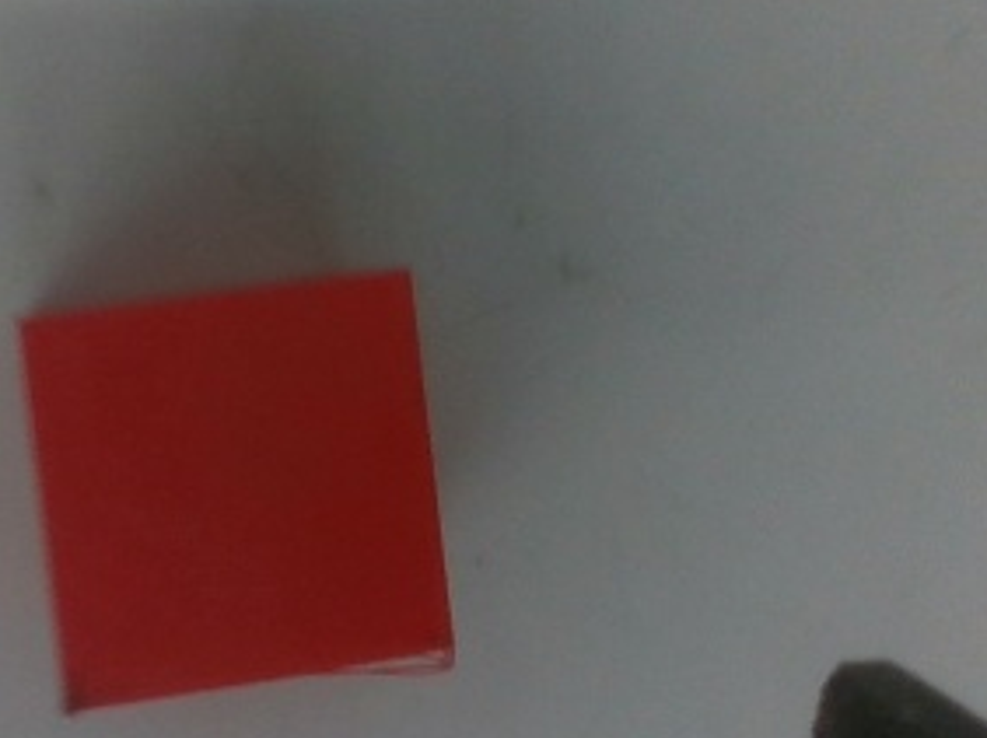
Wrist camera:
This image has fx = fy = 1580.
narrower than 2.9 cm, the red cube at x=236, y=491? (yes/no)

No.

